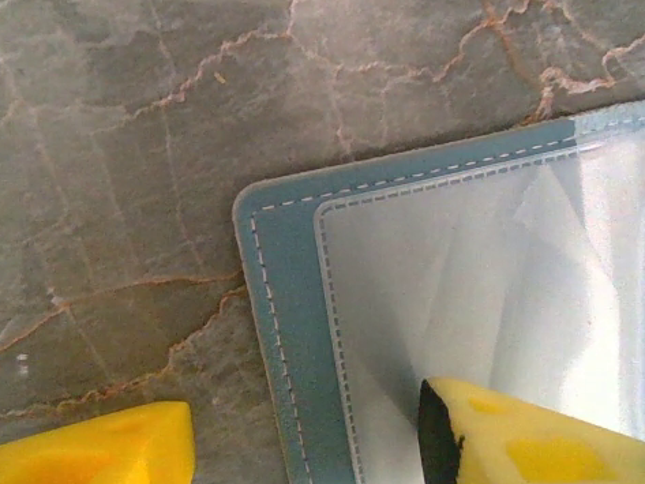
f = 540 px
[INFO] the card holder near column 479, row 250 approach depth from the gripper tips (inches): 0.5
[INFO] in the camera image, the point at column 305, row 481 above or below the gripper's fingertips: below
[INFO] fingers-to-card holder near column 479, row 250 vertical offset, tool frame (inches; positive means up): 0.9
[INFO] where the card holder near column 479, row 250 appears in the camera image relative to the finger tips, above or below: above
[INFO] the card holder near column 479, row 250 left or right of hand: right
